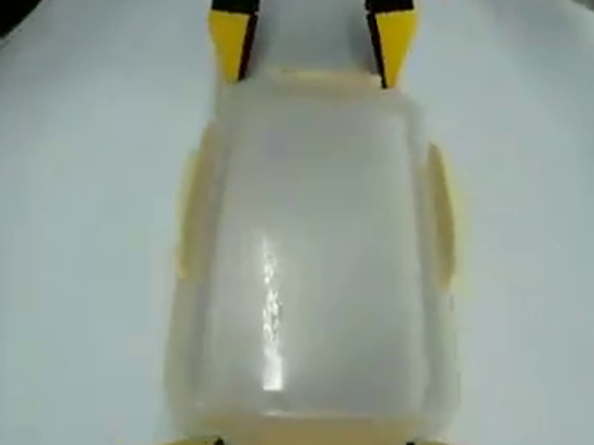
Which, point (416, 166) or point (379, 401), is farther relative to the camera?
point (416, 166)

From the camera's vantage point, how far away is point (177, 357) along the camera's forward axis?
131 millimetres

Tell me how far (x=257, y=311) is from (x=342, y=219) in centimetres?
5.4

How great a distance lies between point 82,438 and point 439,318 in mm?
155

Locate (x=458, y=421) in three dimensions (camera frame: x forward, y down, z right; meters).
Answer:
(0.122, 0.076, 0.064)

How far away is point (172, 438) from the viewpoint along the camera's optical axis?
116 mm

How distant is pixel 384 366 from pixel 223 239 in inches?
3.24

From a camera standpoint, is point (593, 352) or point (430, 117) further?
point (430, 117)

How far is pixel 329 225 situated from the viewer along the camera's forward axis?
15.9 centimetres

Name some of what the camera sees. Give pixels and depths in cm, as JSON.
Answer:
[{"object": "container", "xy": [310, 265], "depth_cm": 14.9}]

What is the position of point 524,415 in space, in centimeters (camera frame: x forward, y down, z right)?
(12.2, 7.9, 9.8)

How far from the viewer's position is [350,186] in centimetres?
17.0

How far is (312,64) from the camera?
0.22 meters

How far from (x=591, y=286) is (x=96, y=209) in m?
0.26

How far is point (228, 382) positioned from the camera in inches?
4.97

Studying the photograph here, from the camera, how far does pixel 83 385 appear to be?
0.403ft

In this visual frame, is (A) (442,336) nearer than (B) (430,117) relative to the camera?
Yes

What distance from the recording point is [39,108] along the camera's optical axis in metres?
0.20
